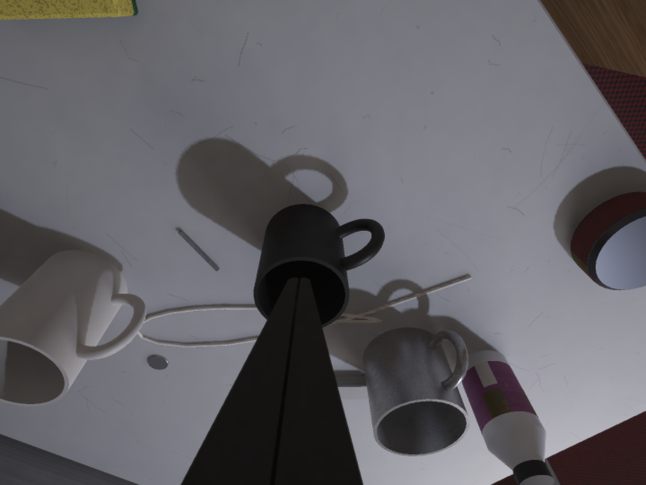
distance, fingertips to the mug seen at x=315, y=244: 14.7 centimeters
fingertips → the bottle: 33.2 centimeters
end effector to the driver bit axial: 18.4 centimeters
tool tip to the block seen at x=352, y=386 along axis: 17.6 centimeters
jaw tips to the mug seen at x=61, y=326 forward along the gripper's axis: 10.2 centimeters
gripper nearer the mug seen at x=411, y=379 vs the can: the mug
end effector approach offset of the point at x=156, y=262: 18.7 centimeters
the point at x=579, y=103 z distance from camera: 29.3 centimeters
